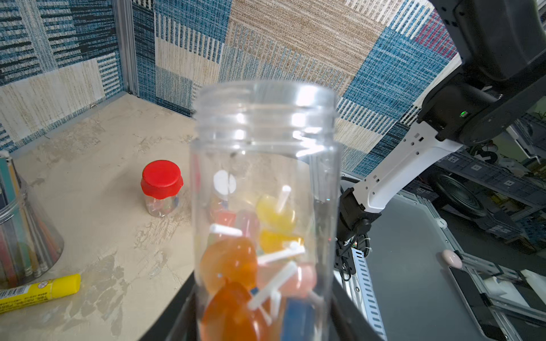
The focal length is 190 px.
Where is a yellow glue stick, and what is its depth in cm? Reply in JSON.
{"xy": [52, 290], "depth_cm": 26.1}
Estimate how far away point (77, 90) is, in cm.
51.0
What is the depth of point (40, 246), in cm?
26.0
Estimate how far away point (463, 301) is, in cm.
52.2
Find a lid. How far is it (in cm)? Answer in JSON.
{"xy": [162, 182], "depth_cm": 34.4}
